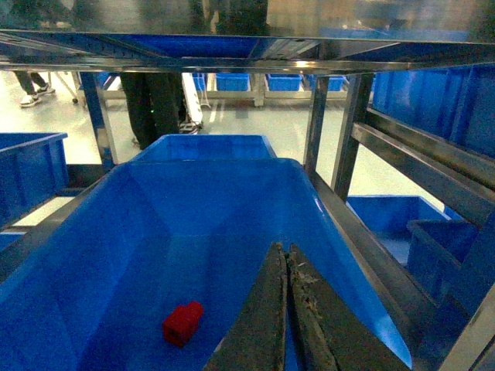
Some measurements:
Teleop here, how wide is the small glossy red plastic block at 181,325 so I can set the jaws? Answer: Maybe 39 millimeters.
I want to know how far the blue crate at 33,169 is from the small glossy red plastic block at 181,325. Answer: Best guess: 711 millimeters.
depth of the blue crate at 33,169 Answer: Its depth is about 843 millimeters.
